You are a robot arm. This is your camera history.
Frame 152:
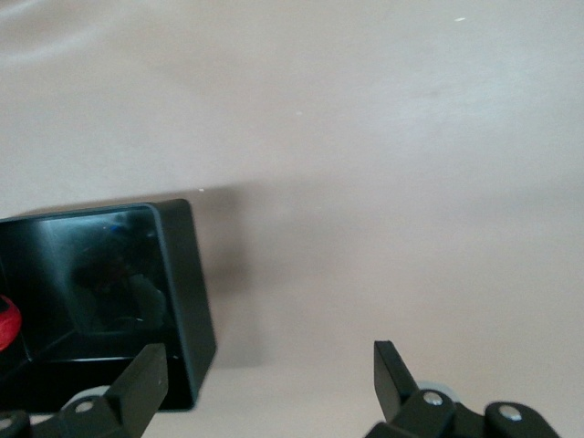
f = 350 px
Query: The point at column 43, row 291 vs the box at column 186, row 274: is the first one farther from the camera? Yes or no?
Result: yes
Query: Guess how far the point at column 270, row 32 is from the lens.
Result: around 40.1cm
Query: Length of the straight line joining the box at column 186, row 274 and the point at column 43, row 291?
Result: around 24.7cm
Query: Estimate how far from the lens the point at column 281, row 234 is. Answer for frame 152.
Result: around 44.7cm
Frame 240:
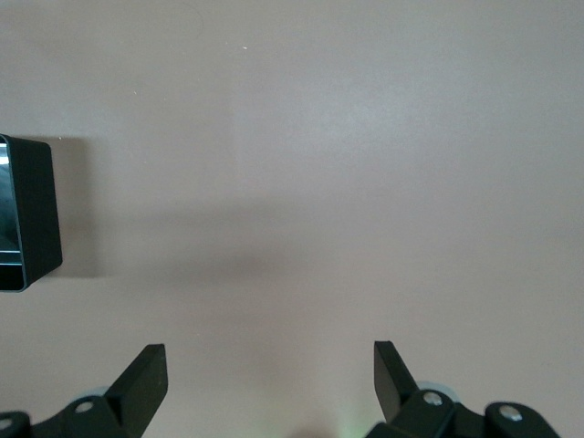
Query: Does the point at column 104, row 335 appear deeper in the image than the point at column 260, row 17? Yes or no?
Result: yes
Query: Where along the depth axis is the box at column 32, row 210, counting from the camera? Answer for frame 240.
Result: around 55.5cm
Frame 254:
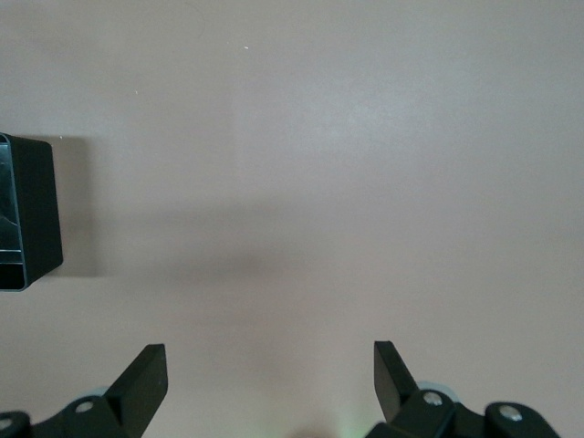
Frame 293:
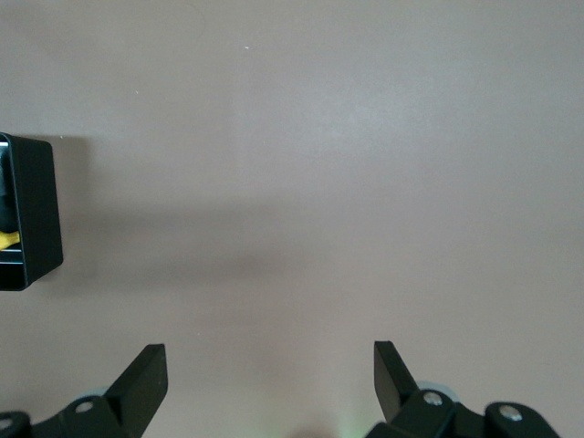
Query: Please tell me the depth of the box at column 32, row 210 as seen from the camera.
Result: around 55.2cm
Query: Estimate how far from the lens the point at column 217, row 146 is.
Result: around 60.2cm
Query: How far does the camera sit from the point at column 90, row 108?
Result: around 59.4cm
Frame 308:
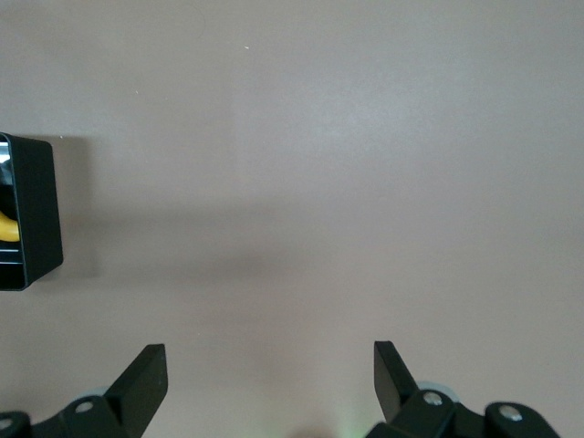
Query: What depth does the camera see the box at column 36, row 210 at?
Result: around 56.3cm
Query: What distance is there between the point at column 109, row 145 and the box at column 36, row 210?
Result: around 15.3cm
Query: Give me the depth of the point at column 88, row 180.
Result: around 61.7cm
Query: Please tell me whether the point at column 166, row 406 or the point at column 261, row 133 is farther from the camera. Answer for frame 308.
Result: the point at column 166, row 406
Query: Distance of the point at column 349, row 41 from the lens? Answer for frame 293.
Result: around 56.7cm
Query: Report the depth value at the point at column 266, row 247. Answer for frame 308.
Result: around 63.2cm
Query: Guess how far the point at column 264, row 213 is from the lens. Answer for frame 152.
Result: around 44.4cm
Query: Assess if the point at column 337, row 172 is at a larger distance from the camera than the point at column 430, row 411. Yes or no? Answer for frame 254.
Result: yes
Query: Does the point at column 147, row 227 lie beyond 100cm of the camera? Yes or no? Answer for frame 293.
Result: no
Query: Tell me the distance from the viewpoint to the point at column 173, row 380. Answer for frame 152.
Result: around 44.9cm
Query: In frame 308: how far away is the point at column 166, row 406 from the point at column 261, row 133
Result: around 56.1cm
